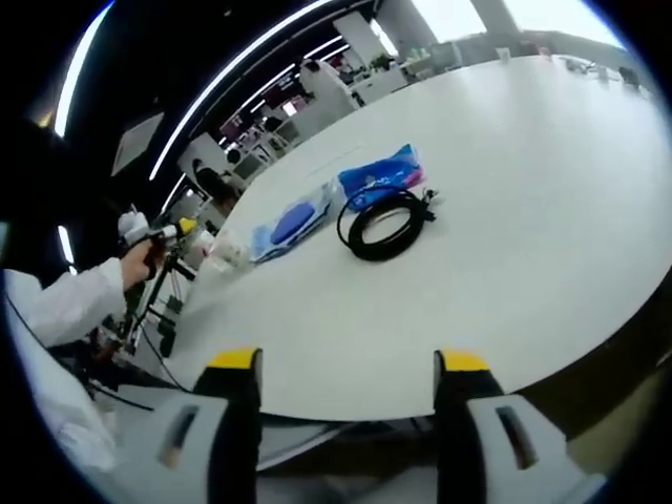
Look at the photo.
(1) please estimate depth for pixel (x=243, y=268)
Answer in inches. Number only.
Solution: 17.9
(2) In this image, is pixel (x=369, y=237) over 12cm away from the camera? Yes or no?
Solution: yes
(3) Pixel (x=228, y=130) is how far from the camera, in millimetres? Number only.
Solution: 2900
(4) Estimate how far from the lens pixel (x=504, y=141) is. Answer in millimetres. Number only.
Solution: 242
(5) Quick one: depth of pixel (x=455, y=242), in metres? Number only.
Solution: 0.203
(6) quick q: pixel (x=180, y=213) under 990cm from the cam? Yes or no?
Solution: yes
